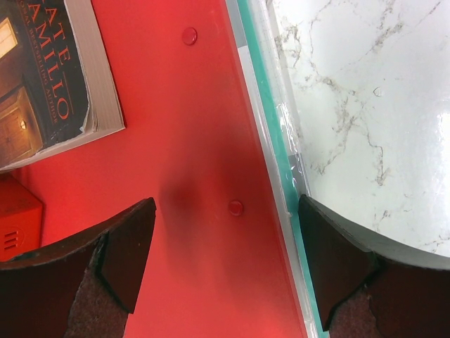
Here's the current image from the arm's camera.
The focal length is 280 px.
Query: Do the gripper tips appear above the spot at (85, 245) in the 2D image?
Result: yes
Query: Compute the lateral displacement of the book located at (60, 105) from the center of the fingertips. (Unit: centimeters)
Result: left by 9.6 centimeters
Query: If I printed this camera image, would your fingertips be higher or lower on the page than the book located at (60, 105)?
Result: lower
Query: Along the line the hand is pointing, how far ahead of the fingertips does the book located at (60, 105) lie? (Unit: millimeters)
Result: approximately 49 millimeters
